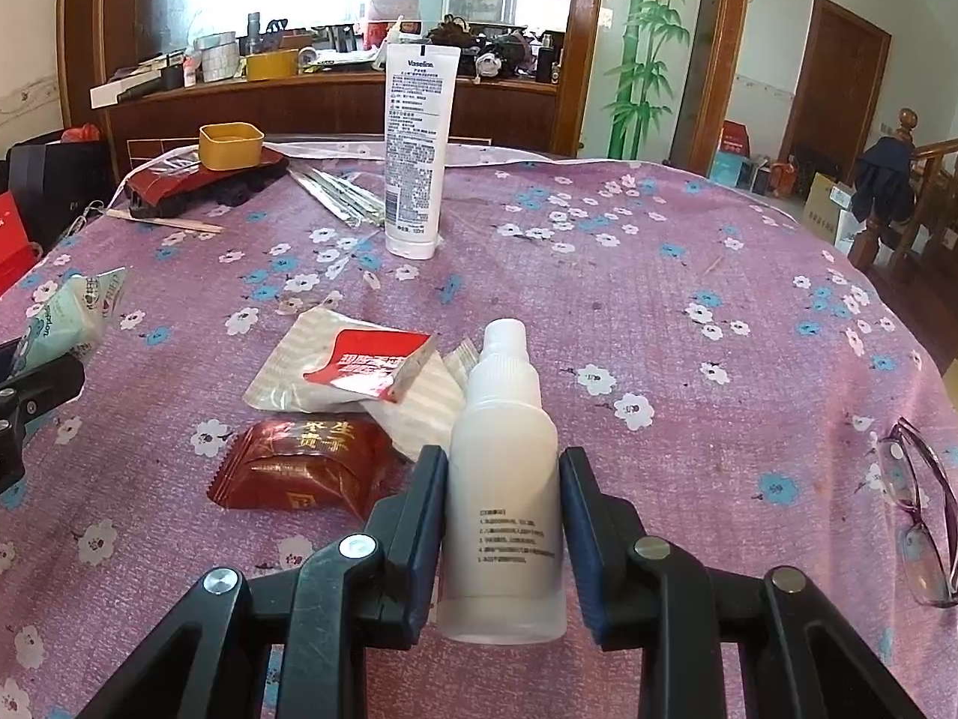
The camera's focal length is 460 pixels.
Q1. If this photo were converted to a disparity image with closer points shown lighter, which would be lighter, the red label @ 357,377 or the small white plastic bottle @ 504,497?
A1. The small white plastic bottle

Q2. Would the small white plastic bottle @ 504,497 need a longer hook than the red candy wrapper @ 301,467 to pull it in to the camera?
A2. No

Q3. Seen from the camera, does reaching the small white plastic bottle @ 504,497 from its right put the hand between the red candy wrapper @ 301,467 and the small white plastic bottle @ 504,497?
A3. No

Q4. If this photo were flipped horizontally, which side of the red label @ 357,377 would the small white plastic bottle @ 504,497 appear on, left or right?
A4. Left

Q5. With view-space z negative in front of the camera, would the red candy wrapper @ 301,467 or the Vaseline tube @ 417,152 have a z of smaller magnitude? Answer the Vaseline tube @ 417,152 or the red candy wrapper @ 301,467.
A5. The red candy wrapper

